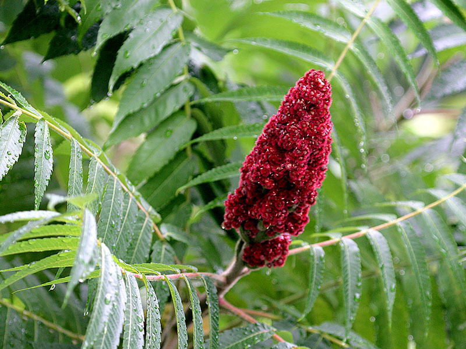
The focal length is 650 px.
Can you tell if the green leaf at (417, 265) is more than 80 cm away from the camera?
No
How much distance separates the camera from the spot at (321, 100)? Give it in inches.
Depth: 18 in.
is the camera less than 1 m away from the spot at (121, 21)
Yes
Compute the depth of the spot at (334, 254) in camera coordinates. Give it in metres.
The depth is 0.67 m.
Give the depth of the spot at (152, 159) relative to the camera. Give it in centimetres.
Around 57 cm.
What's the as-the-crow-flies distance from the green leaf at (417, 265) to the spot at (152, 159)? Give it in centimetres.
Looks like 24 cm.
